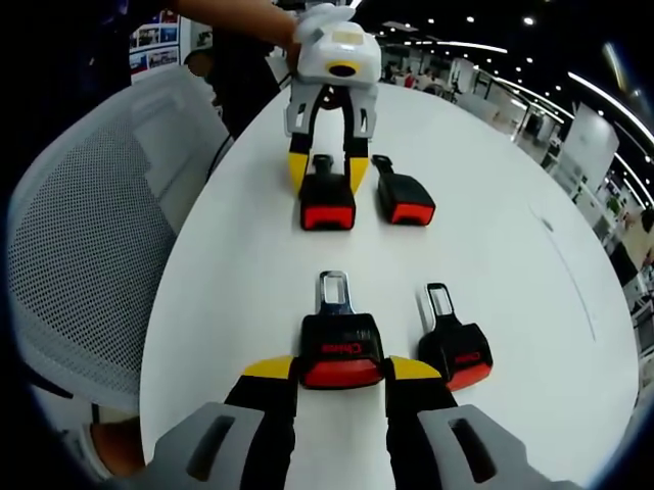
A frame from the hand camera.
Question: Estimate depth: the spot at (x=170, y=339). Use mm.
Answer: 128 mm

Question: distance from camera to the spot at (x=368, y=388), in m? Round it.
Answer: 0.13 m

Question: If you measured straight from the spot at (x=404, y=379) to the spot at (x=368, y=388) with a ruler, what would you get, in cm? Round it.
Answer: 6 cm

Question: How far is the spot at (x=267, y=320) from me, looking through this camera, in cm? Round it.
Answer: 15 cm

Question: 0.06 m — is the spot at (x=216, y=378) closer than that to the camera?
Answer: Nope

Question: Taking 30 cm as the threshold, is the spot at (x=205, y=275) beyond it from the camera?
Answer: Nope

